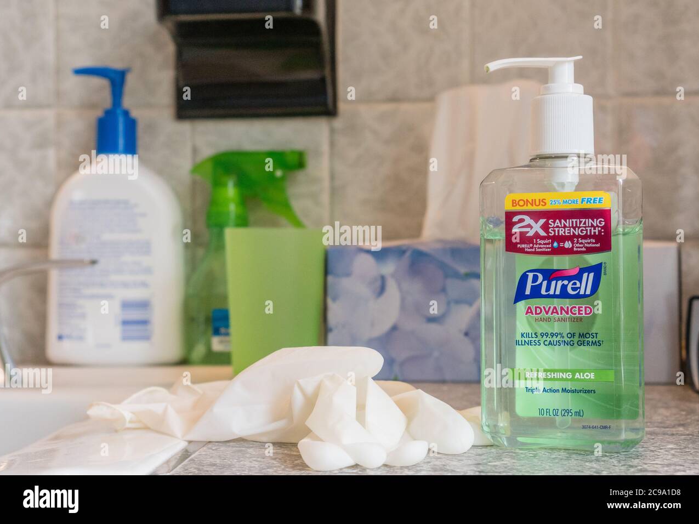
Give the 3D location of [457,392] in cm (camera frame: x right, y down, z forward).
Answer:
(10, 12, 58)

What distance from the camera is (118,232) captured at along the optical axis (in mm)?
746

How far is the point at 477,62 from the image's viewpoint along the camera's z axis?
763 millimetres

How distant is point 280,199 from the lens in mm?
771

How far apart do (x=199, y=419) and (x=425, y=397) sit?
0.48 feet

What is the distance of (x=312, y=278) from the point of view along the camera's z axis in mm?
634

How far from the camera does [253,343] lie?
24.6 inches

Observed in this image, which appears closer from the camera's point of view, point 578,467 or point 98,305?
point 578,467

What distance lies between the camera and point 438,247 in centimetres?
62

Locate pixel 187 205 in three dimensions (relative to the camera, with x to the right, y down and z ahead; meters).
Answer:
(-0.20, -0.07, 0.80)

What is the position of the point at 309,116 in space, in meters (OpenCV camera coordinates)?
(-0.05, -0.17, 0.78)

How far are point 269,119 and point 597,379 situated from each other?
53cm

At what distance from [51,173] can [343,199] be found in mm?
368

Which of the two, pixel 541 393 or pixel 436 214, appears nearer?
pixel 541 393

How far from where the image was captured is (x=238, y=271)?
2.04 feet

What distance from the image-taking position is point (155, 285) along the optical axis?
746 mm

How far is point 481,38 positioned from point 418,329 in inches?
14.3

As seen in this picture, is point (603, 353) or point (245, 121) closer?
point (603, 353)

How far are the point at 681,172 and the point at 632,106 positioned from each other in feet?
0.31

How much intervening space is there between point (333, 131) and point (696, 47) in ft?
1.39

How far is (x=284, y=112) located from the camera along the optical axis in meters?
0.77
